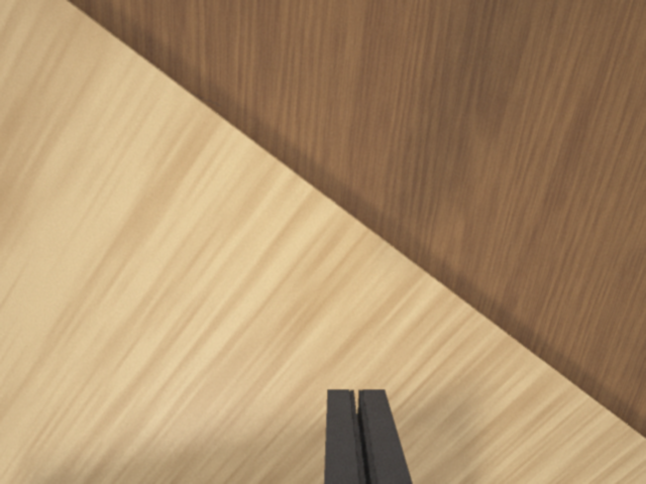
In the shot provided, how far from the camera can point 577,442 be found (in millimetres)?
137

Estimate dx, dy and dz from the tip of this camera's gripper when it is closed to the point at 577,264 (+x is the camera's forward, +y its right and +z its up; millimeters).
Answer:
(19, 71, 40)

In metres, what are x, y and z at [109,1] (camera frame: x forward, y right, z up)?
(0.092, -0.051, 0.058)

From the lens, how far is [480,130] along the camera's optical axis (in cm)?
10.5

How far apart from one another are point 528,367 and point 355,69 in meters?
0.108

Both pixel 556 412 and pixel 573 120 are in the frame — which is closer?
pixel 573 120

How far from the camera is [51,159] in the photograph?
0.100 metres

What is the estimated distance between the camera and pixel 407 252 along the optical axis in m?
0.115

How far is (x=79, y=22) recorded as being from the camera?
0.091 meters

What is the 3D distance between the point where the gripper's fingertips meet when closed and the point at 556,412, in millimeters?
81

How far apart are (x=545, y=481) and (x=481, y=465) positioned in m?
0.027

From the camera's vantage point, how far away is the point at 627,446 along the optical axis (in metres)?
0.139

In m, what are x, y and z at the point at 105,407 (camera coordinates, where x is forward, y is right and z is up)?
(0.124, -0.071, -0.054)

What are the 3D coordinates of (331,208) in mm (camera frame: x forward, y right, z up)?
(107, 2, 9)

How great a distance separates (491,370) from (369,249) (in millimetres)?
60

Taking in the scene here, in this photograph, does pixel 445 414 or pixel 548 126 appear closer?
pixel 548 126

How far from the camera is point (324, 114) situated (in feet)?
0.335

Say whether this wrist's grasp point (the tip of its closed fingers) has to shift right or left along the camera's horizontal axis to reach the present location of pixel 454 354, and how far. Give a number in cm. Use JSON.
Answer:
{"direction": "right", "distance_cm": 3.4}

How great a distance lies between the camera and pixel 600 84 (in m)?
0.103

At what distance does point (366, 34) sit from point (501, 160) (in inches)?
1.98

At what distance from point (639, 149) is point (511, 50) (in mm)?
48

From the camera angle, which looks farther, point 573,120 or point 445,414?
point 445,414

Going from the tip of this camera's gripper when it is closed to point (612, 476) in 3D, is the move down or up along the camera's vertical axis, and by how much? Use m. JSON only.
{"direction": "down", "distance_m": 0.041}

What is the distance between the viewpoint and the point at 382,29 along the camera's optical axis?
0.317ft
